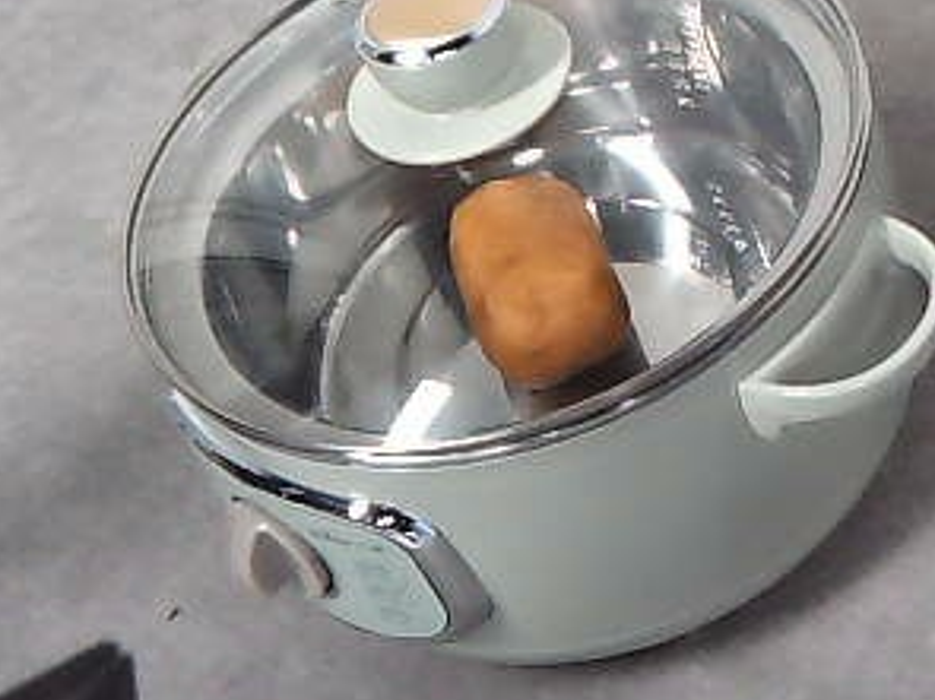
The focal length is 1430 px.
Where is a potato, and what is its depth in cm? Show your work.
Location: (543, 286)
Edge pixels: (464, 305), (607, 253)
Span in pixels = √((607 - 464)² + (305 - 253)²) = 152 px
Real span ≈ 5.1 cm
Distance = focal length · real span / span in pixels = 1430 · 5.1 / 152 = 48.0 cm
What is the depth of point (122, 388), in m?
0.616
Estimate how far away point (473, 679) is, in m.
0.487
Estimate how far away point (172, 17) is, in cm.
78.9
